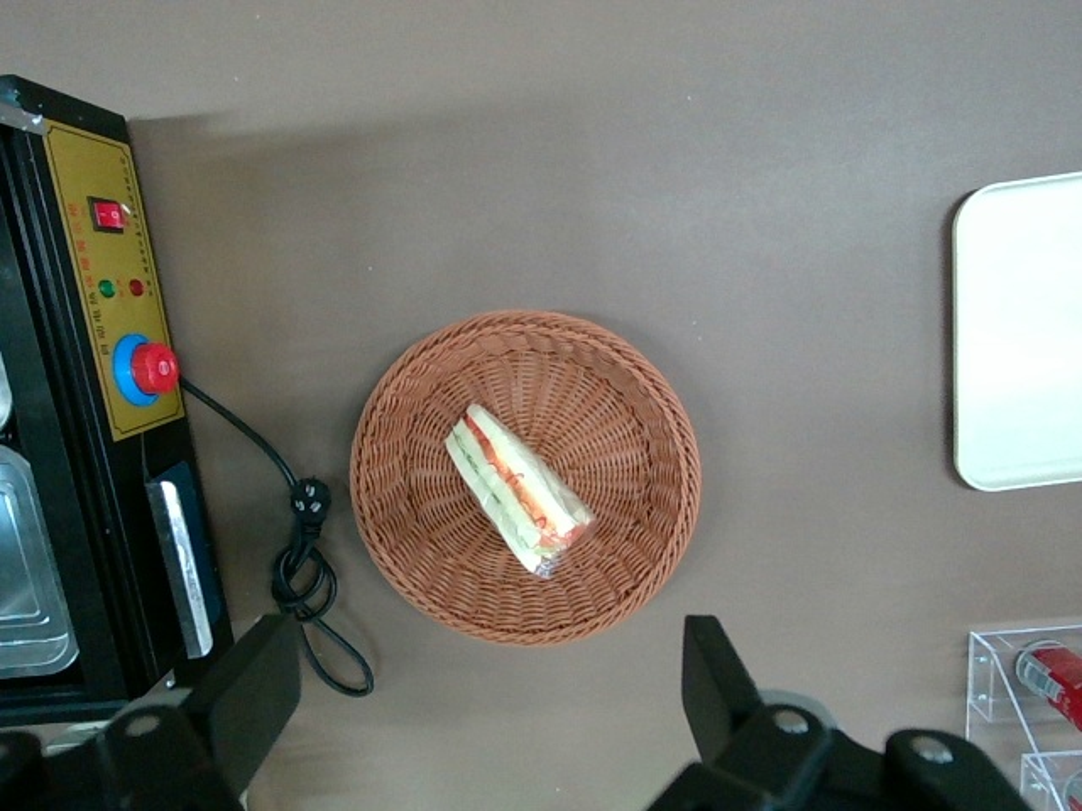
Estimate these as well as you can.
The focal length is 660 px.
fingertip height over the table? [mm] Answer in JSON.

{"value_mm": 429}

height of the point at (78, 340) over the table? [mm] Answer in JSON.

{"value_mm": 131}

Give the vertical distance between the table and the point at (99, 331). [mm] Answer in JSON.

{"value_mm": 109}

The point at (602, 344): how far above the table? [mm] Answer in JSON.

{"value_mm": 58}

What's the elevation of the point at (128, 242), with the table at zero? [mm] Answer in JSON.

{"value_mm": 45}

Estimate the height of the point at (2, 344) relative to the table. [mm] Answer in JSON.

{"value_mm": 151}

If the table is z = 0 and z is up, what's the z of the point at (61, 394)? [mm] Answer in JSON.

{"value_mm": 143}

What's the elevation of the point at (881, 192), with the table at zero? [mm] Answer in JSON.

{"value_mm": 0}

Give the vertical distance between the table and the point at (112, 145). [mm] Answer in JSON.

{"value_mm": 40}

